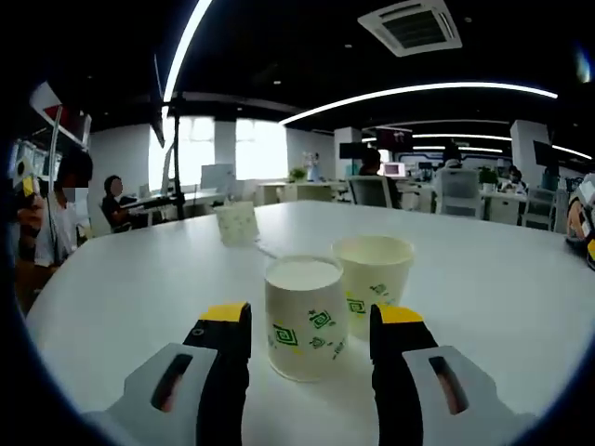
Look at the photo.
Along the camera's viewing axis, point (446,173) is 1.569 m out.
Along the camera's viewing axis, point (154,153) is 3.371 m out.
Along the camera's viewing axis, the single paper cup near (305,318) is 0.102 m out.
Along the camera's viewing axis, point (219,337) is 0.068 m out.
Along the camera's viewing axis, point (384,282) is 0.132 m out.
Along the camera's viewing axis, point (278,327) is 0.108 m out.
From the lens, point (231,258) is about 0.344 m away.
